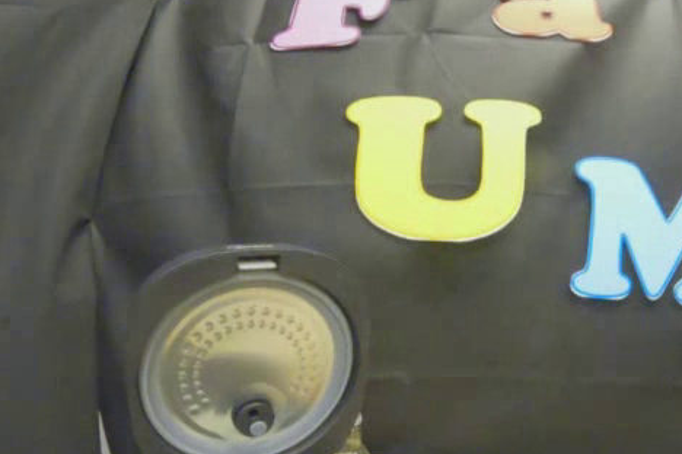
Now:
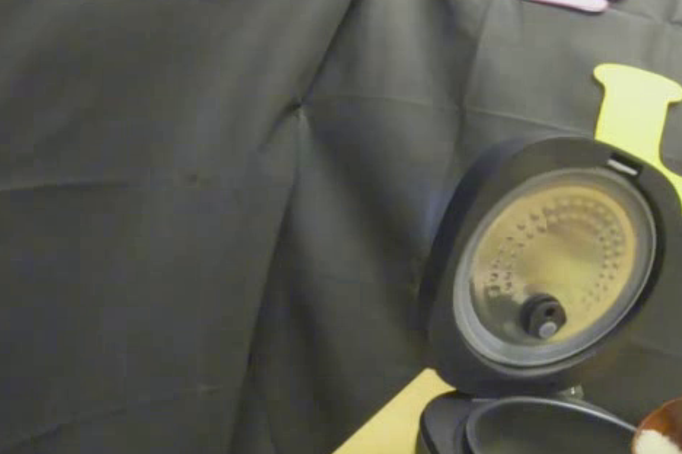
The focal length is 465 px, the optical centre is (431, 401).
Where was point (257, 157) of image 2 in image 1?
[59, 282]
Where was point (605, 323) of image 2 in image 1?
[329, 399]
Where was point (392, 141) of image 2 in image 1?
[170, 237]
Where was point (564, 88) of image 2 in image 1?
[319, 139]
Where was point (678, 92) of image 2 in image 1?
[434, 109]
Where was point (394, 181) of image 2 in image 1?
hidden
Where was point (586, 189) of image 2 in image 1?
[240, 294]
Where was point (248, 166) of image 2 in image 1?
[52, 293]
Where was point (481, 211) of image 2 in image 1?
[138, 354]
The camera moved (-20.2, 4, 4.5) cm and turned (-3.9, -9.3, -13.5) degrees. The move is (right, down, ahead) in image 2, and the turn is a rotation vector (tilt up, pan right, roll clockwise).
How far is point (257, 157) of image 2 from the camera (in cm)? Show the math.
Same point in image 1: (59, 282)
Lens distortion: too large to triangulate
Depth ≈ 67.1 cm
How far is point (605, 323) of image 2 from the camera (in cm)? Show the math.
Same point in image 1: (329, 399)
Lens distortion: too large to triangulate
Depth ≈ 45.7 cm
